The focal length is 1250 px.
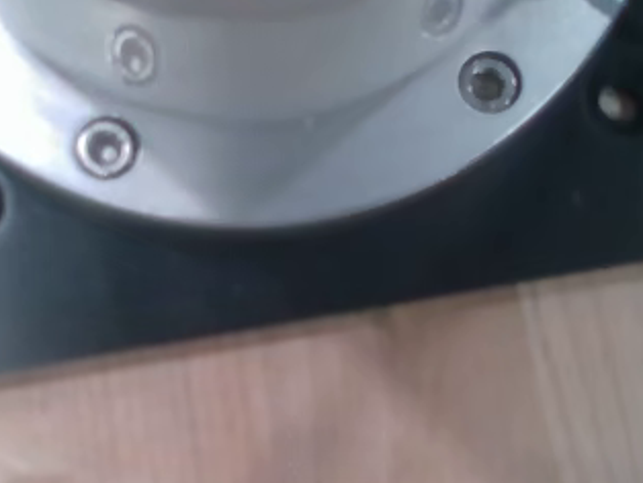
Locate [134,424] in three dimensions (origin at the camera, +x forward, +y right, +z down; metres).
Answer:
(0.177, -0.027, 0.026)

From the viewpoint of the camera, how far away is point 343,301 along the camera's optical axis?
17.7cm

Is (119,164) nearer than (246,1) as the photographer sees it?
No

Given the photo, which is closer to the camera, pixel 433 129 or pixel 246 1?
pixel 246 1

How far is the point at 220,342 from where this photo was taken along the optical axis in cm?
18.0

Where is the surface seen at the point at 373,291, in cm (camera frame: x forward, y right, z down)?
(17.7, 0.7, 0.7)

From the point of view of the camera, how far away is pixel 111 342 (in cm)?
17.5

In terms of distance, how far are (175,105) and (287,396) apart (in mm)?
45

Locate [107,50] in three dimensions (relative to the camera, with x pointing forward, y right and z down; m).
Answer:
(0.160, -0.027, -0.025)

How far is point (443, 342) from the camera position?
18.1cm

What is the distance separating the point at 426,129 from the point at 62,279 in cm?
5.5

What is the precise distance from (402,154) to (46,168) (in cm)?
4.8

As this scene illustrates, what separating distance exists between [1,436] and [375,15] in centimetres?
8.0

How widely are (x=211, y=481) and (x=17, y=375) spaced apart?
0.03 m

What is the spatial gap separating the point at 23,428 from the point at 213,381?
28 mm

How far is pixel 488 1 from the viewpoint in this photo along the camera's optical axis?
6.63 inches

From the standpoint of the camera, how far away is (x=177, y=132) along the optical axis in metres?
0.17

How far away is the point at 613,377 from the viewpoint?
181 millimetres

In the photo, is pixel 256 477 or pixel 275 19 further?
pixel 256 477

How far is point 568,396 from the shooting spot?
0.18 m

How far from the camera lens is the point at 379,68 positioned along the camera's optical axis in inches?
6.51
